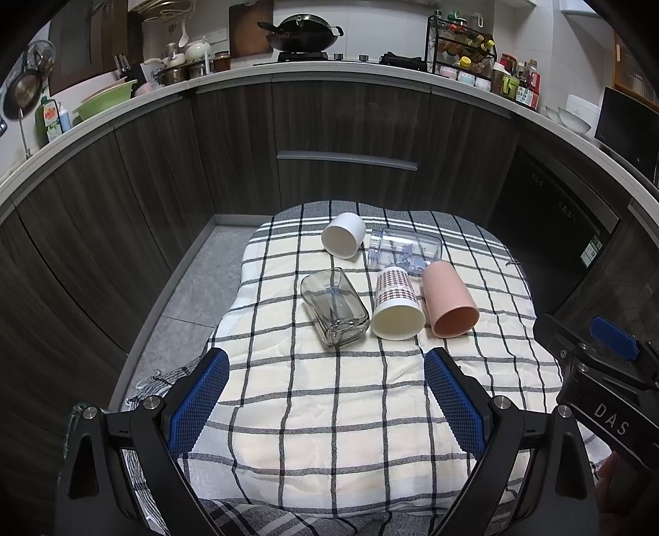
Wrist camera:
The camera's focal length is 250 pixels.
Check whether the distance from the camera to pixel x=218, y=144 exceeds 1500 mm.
No
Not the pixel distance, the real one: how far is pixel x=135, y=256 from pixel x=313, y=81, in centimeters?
It's about 89.6 cm.
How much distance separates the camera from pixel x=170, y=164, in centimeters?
78.8 cm, roughly.
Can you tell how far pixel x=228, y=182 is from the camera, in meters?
Close to 1.089 m.
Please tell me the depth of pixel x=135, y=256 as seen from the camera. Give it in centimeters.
70.2 cm from the camera.
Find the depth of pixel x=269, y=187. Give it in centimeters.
Its depth is about 109.5 cm.
